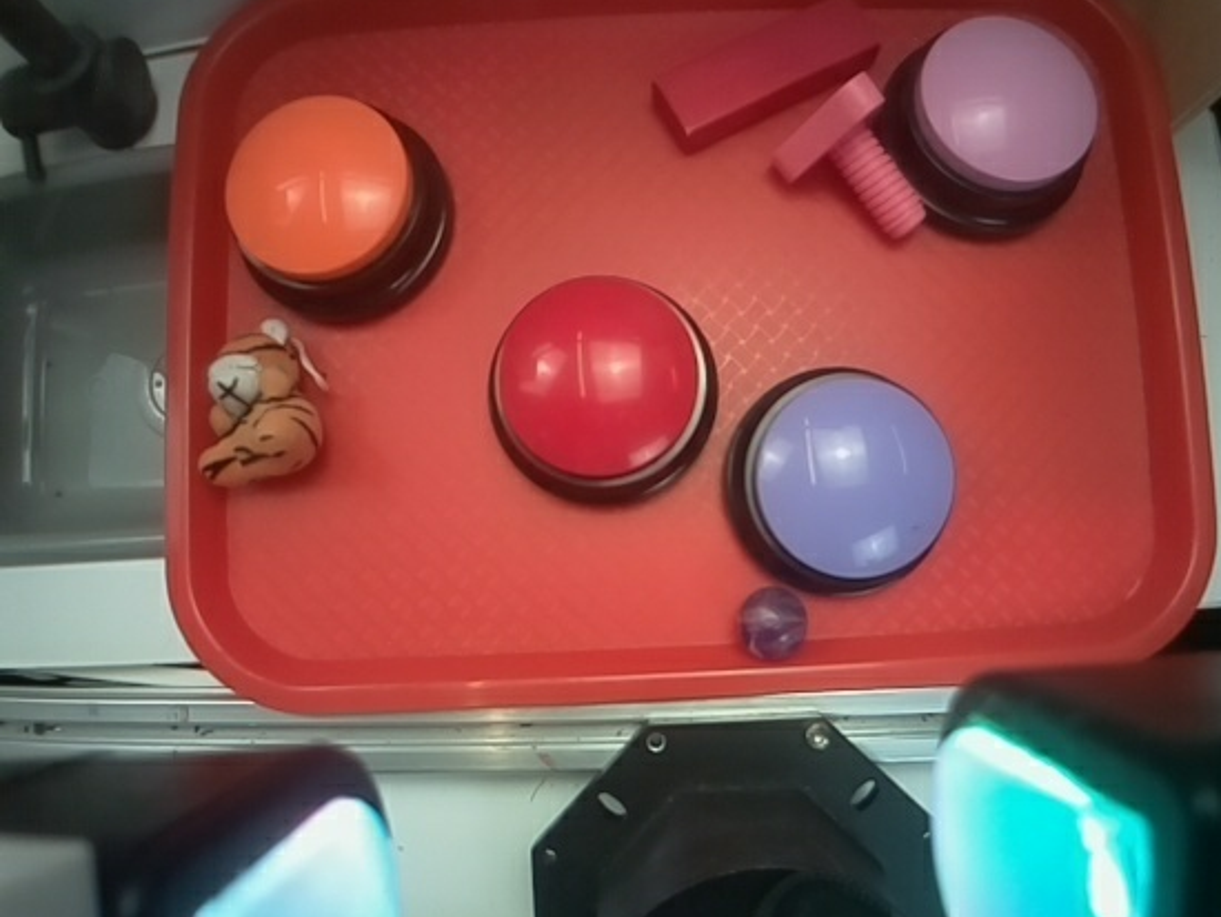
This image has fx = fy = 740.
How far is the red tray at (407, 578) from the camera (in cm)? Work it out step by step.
True span ~ 41.5 cm
Opposite edges: (169, 348), (1197, 348)
Span in the image = 1197 - 169 = 1028 px
Depth = focal length * true span / span in the image = 740 * 41.5 / 1028 = 29.9 cm
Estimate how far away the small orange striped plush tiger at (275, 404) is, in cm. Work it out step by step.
True span ~ 3.6 cm
Opposite edges: (216, 402), (314, 406)
Span in the image = sqrt((314 - 216)**2 + (406 - 402)**2) = 98 px
Depth = focal length * true span / span in the image = 740 * 3.6 / 98 = 27.2 cm
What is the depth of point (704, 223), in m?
0.299
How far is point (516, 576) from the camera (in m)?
0.289
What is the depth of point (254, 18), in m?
0.290
